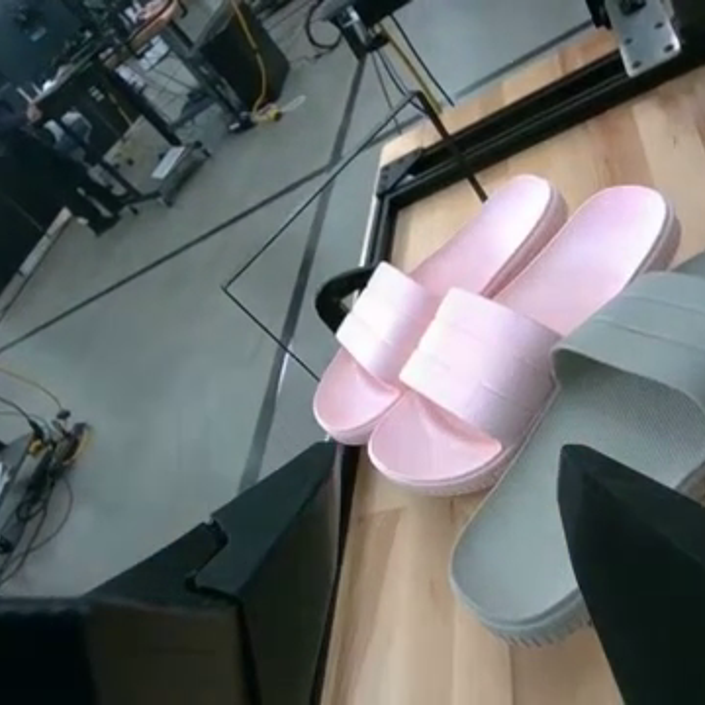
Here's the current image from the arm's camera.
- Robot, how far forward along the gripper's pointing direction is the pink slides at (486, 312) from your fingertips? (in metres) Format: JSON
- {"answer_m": 0.274}
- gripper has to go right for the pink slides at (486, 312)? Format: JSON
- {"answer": true}
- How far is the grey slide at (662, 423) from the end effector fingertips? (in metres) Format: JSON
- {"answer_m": 0.278}
